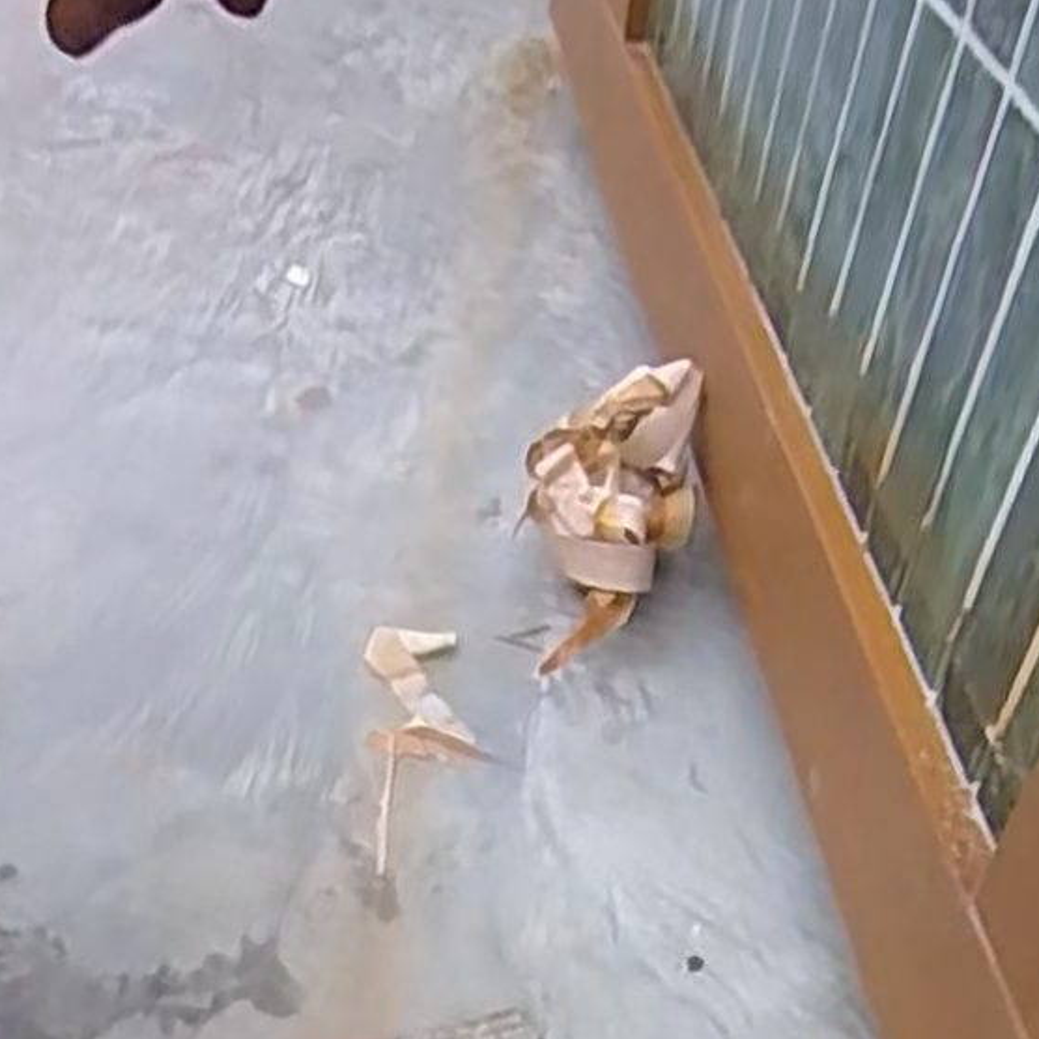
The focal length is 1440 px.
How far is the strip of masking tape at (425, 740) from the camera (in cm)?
73.3
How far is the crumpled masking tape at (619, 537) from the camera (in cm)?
78.6
